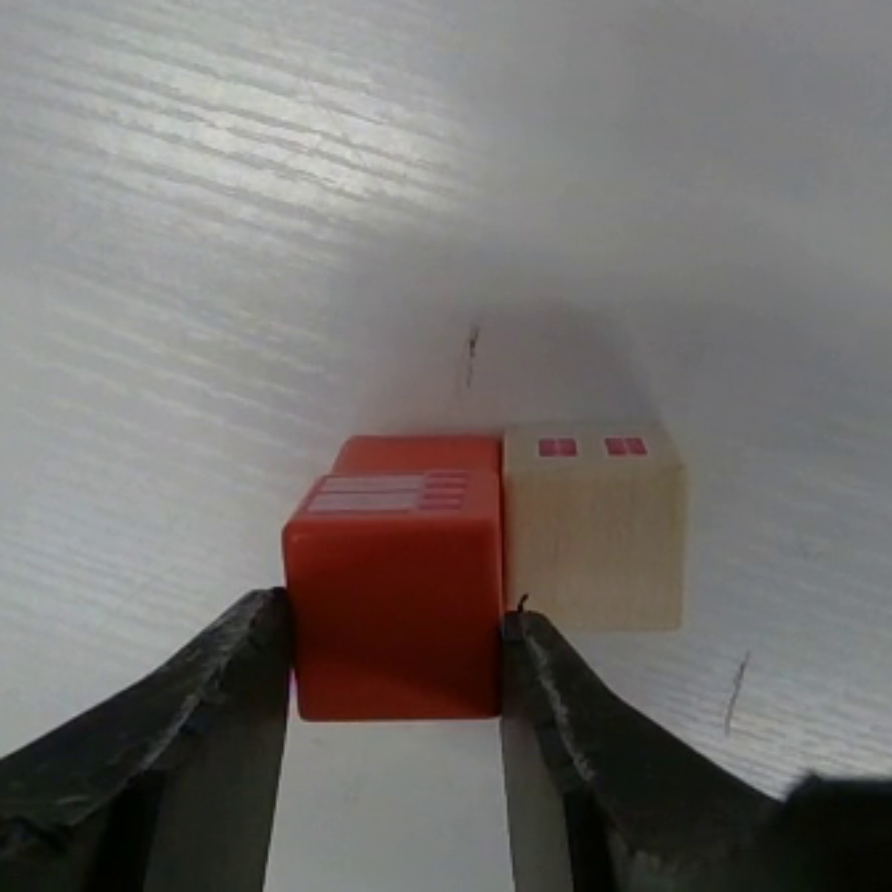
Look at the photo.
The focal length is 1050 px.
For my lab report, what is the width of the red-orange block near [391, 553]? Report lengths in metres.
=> 0.029 metres wide.
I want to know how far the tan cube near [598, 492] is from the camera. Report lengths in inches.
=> I'd estimate 6.7 inches.
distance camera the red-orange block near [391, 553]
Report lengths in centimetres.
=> Depth: 14.3 centimetres.
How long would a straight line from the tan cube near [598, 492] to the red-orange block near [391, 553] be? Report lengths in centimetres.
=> It's about 4.2 centimetres.
